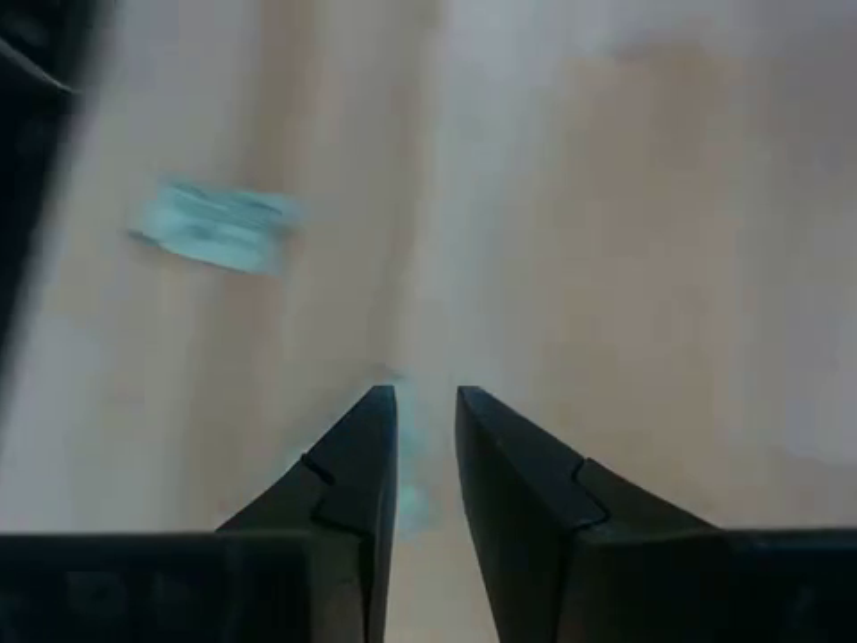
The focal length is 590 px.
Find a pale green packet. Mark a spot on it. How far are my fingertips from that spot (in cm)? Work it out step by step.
Where the fingertips would meet: pixel (438, 418), depth ≈ 10.9 cm
Pale green packet: pixel (225, 229), depth ≈ 19.6 cm
Ahead = object depth - fingertip depth = 19.6 - 10.9 = 8.7 cm
Right of the fingertips ≈ -6.3 cm
Down from the fingertips ≈ -4.8 cm
Straight-line distance = √(ahead² + right² + down²) = √(8.7² + (-6.3)² + (-4.8)²) = 11.8 cm
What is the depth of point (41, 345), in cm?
20.7
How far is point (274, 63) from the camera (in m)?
0.216
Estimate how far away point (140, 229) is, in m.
0.203
